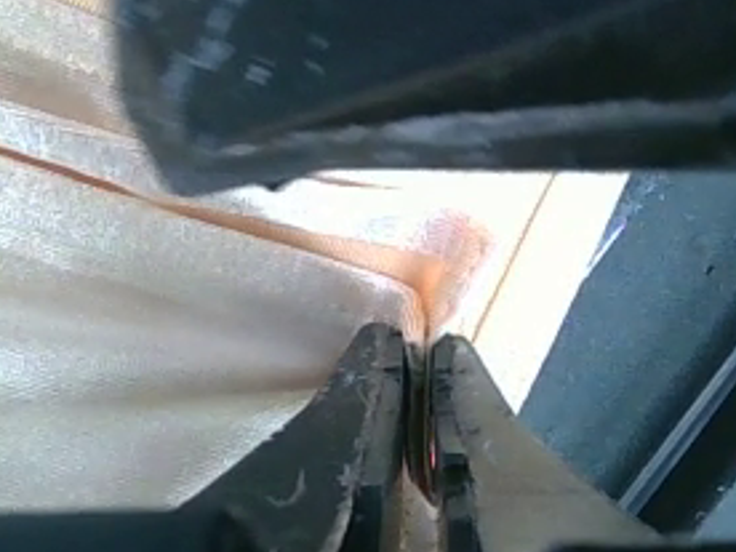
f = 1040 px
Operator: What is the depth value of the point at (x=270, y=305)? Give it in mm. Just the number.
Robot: 151
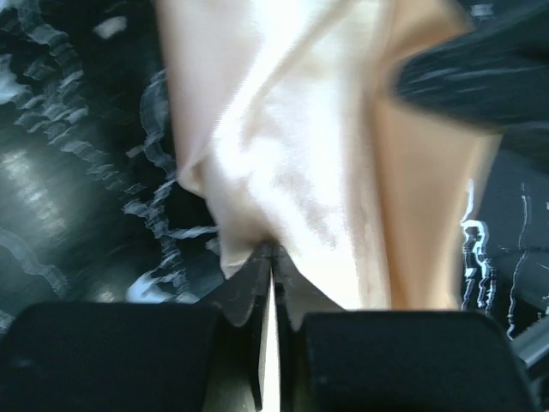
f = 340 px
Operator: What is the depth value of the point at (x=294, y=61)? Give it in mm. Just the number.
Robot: 132
